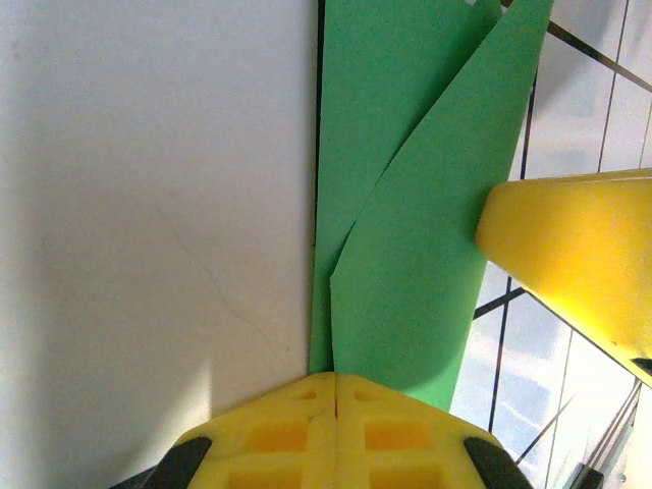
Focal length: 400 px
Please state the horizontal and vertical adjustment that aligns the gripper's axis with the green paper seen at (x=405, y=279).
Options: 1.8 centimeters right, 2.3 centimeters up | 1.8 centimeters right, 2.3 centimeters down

1.8 centimeters right, 2.3 centimeters up

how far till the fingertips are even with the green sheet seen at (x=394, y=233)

1.6 centimeters.

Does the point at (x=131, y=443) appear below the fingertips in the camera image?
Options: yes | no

yes

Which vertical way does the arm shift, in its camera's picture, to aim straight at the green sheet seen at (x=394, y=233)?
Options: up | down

up

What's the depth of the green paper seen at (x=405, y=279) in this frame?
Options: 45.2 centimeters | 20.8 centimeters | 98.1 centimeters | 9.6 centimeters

9.6 centimeters

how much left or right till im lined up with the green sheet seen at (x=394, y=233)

1.5 centimeters right.

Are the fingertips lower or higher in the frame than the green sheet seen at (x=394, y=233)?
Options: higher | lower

lower

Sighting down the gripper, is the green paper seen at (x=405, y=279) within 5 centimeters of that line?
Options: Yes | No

Yes

